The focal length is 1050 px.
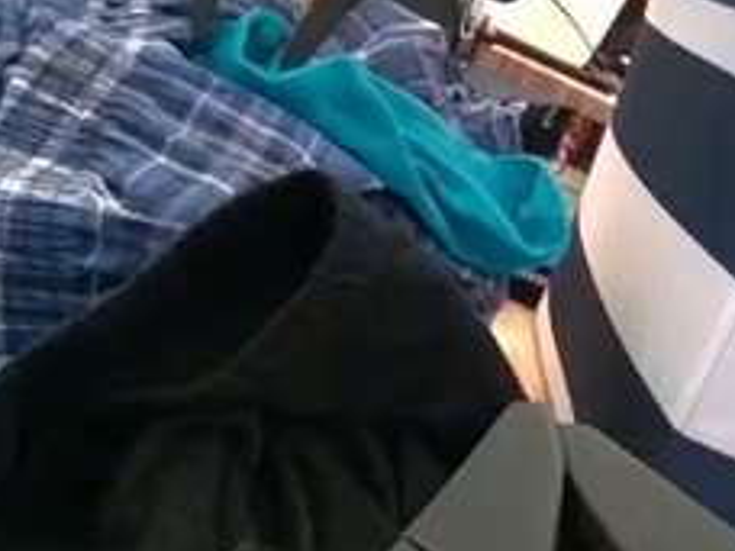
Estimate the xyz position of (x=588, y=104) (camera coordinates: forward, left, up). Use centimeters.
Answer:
(228.7, -48.8, 37.4)

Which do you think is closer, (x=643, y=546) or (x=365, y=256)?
(x=643, y=546)

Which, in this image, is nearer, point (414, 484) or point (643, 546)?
point (643, 546)

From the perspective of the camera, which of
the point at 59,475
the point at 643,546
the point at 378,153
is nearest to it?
the point at 643,546

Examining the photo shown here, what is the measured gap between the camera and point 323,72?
0.344 meters

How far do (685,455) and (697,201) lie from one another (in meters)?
0.105

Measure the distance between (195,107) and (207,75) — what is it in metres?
0.019

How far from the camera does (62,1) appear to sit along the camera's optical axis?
0.358 meters

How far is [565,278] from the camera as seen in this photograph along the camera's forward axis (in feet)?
1.940

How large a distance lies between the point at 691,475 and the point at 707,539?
34.8cm

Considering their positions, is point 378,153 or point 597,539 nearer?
point 597,539

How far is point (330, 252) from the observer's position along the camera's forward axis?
0.236 meters

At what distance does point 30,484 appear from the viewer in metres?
0.236

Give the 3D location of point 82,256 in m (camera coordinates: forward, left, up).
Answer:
(0.280, 0.074, 0.005)

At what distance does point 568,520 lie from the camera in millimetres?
90

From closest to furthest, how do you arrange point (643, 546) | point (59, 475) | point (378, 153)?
1. point (643, 546)
2. point (59, 475)
3. point (378, 153)

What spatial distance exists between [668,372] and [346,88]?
178mm

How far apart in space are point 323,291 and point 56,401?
64mm

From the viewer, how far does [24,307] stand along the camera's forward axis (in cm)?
29.4

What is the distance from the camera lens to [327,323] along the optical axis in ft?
0.806

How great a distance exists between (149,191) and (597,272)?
300 mm

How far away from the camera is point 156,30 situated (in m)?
0.347

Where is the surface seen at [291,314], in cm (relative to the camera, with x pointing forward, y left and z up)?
(23.9, 1.7, -0.9)
